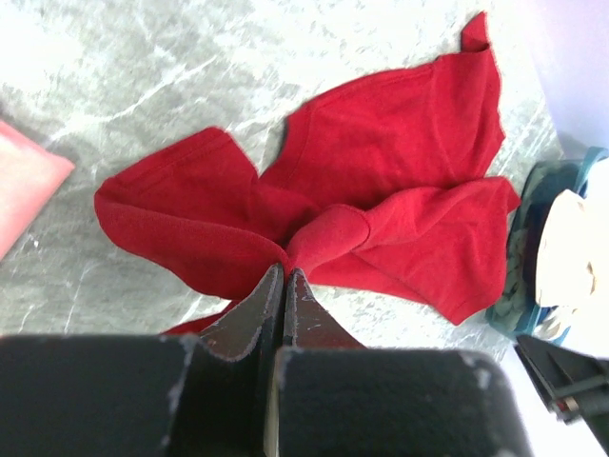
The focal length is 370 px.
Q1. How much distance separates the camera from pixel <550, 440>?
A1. 71 centimeters

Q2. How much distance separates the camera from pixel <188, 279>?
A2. 20 centimeters

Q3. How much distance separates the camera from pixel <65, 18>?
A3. 19 centimeters

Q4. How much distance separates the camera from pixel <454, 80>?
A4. 40 centimeters

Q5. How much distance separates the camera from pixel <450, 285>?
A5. 51 centimeters

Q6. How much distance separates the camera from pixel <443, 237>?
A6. 47 centimeters

